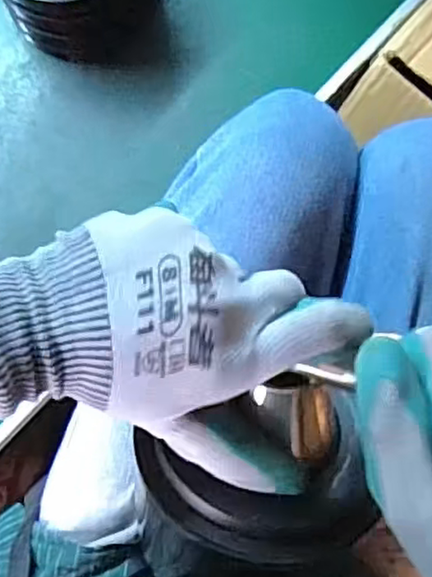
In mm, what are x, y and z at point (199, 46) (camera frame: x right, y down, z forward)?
(-14, -201, 550)

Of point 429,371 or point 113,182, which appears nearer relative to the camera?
point 429,371

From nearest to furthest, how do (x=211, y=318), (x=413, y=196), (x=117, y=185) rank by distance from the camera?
(x=211, y=318), (x=413, y=196), (x=117, y=185)

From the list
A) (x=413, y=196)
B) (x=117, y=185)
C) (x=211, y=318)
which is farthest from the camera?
(x=117, y=185)

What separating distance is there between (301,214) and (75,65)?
26.8 centimetres

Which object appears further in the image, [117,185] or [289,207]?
[117,185]

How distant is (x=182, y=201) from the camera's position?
41.0 cm

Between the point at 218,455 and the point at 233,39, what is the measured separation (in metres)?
0.396

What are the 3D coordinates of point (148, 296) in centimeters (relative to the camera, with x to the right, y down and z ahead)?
(-2.6, 0.3, 24.5)

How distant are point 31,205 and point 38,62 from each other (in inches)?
4.80

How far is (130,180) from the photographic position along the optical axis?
52.4cm

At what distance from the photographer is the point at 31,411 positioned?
0.496m

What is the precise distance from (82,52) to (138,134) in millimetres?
84

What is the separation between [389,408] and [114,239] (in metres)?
0.123

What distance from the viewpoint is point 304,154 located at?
1.270 ft

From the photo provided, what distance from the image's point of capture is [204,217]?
1.275 feet

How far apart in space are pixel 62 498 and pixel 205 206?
0.214 metres

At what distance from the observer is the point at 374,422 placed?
23.6 cm

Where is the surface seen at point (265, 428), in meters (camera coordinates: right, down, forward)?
(0.022, 0.061, 0.282)

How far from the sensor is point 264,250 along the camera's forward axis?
0.385 m

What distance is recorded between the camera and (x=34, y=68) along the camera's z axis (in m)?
0.544

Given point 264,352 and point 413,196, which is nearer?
point 264,352

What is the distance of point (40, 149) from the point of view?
1.749 feet
